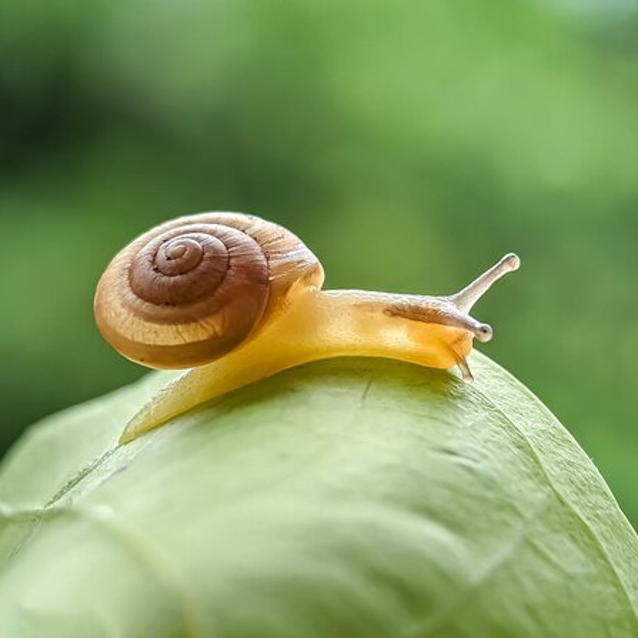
**If I'm looking through this camera, how far away is the snail located at (260, 313)?
A: 0.53 m
B: 0.09 m
C: 0.29 m
D: 0.16 m**
B

**narrower than 0.02 m, the snail located at (260, 313)?
A: No
B: Yes**
B

**Range to the brown shell located at (197, 287)?
A: 0.09 m
B: 0.17 m**
A

